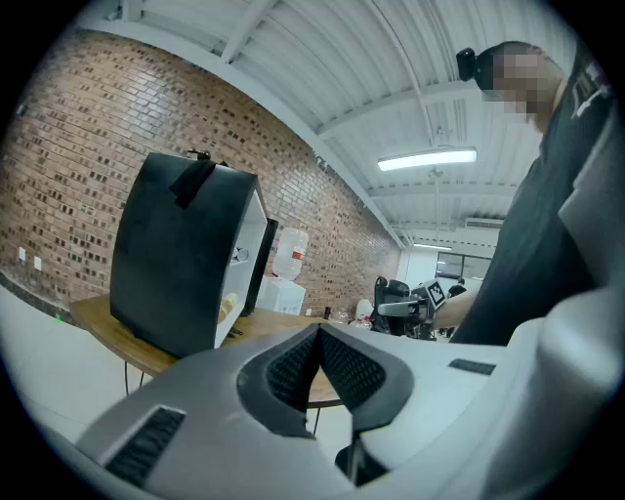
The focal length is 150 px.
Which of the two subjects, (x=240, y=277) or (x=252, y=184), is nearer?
(x=252, y=184)

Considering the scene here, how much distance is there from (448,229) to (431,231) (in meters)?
0.682

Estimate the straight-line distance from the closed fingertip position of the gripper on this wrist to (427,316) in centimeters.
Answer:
33.7

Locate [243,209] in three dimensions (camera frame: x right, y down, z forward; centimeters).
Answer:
(-16.4, -8.7, 31.0)

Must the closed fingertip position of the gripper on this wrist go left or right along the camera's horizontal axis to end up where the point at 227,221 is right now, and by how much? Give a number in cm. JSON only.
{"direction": "left", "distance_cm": 20.6}

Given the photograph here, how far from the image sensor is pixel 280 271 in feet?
4.084

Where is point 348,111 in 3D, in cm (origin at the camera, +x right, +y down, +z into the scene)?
(42.7, -180.0, 151.7)

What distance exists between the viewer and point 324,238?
2.188 meters

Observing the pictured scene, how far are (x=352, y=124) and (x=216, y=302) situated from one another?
7.252 feet

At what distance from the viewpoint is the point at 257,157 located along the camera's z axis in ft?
4.334

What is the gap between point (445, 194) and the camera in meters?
2.074

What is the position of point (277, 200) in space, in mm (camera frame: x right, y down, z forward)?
(-419, -523, 1563)

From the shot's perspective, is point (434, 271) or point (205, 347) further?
point (434, 271)

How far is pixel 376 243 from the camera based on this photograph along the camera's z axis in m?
3.580

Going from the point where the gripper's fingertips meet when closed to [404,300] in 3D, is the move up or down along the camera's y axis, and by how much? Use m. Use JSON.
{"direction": "down", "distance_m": 0.089}

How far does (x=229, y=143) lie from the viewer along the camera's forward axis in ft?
3.596

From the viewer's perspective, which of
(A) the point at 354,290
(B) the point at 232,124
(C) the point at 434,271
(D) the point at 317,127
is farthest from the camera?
(C) the point at 434,271

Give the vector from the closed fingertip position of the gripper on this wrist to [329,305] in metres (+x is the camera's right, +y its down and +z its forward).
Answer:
(0.233, 0.947, 2.352)

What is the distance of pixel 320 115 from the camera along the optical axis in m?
1.679

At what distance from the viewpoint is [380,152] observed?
205.7 centimetres

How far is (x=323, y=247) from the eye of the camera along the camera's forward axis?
2.191 m

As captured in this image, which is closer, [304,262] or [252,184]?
[252,184]

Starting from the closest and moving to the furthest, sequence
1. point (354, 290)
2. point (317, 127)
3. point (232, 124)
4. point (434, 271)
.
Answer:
point (232, 124) < point (317, 127) < point (354, 290) < point (434, 271)

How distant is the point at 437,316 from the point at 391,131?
232.7 cm

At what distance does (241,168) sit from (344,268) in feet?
7.215

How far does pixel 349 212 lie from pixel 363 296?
2.111m

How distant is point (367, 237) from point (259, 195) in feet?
10.127
